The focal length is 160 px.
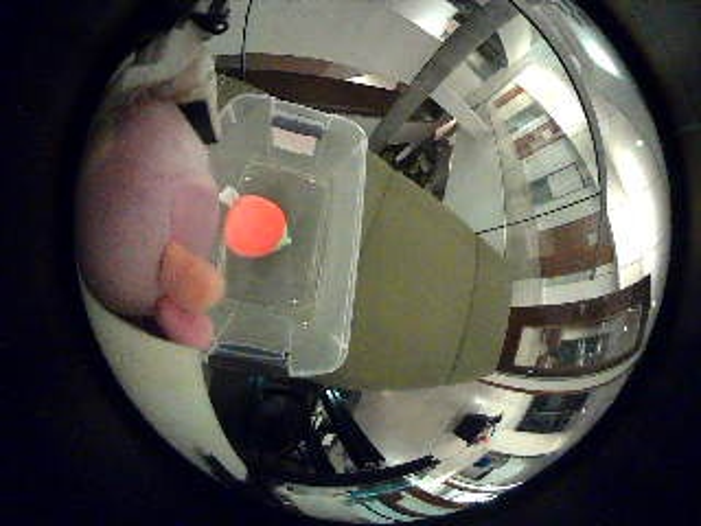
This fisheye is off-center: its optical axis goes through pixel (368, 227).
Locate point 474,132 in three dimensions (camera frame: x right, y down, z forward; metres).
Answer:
(3.190, -2.797, 4.111)

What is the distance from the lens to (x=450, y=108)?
12.675ft

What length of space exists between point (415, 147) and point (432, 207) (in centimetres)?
555.7

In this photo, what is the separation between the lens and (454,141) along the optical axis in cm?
520.8

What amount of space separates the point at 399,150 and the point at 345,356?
19.510ft

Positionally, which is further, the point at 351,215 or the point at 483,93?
the point at 483,93

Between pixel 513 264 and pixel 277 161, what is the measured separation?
2.671 m

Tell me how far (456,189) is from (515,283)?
2.845 metres

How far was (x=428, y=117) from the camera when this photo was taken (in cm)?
487.6

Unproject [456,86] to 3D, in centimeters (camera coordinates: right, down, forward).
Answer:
(285.5, -455.0, 398.4)

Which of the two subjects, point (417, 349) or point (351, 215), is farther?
point (417, 349)

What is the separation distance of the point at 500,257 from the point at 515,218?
1.977 m

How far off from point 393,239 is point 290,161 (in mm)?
383

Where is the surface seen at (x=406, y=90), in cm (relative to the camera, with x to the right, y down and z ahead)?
(98.0, -367.7, 370.7)

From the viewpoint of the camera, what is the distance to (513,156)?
262.2 centimetres

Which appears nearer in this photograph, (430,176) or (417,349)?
(417,349)

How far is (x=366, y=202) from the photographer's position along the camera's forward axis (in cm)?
50.9

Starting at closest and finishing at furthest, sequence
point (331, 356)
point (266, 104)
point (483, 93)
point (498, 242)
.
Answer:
1. point (331, 356)
2. point (266, 104)
3. point (498, 242)
4. point (483, 93)

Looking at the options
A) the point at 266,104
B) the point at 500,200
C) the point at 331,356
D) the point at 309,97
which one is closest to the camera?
the point at 331,356

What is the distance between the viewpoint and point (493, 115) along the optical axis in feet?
12.602

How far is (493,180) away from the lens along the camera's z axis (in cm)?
286.9

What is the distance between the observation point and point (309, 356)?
8.15 inches

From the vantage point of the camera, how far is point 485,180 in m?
3.099
